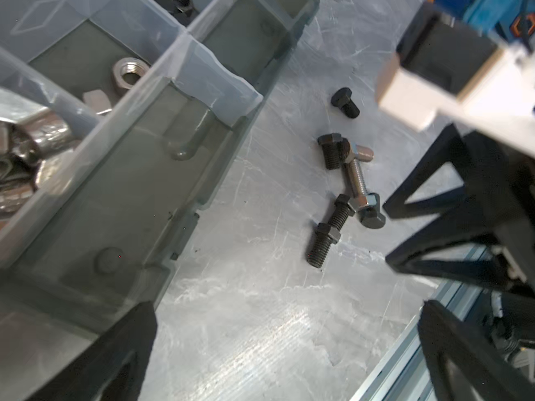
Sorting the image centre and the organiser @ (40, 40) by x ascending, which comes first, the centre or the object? the object
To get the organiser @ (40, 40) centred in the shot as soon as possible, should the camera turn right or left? left
